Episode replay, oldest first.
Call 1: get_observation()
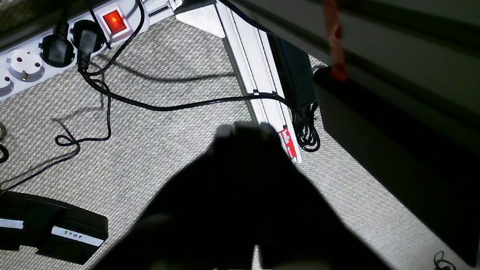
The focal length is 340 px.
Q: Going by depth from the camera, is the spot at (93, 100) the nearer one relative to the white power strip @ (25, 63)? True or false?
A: false
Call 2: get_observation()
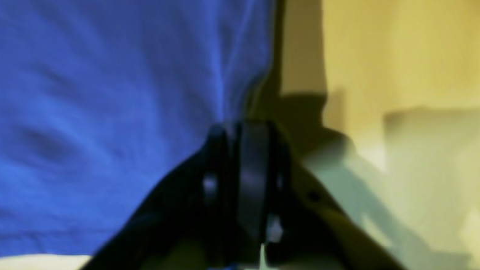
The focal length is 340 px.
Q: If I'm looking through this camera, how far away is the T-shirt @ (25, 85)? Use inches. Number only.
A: 7.3
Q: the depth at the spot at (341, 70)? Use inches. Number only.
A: 6.1
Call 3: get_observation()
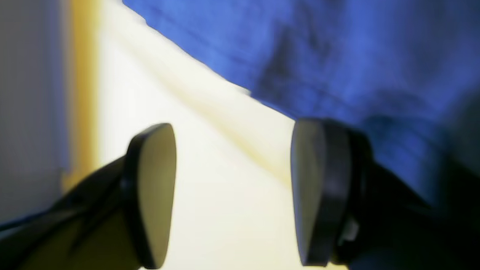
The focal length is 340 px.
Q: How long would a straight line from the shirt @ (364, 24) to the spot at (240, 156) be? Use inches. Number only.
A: 4.3
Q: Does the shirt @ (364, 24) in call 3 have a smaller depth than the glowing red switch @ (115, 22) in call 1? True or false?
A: true
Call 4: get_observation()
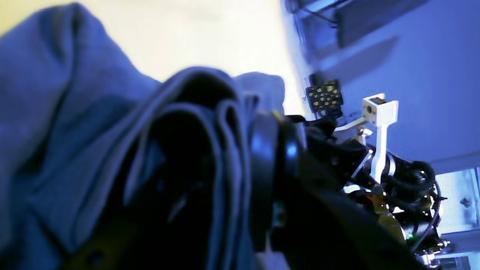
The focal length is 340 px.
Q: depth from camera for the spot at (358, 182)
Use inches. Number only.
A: 16.6
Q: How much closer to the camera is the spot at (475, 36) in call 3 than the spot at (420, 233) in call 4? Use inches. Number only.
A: 13.2
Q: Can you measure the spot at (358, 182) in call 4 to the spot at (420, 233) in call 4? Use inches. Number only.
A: 4.6
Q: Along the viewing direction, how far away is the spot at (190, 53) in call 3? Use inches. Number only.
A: 9.1
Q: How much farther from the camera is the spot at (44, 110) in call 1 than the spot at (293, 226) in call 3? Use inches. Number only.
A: 14.9
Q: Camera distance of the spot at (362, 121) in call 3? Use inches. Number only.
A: 5.5
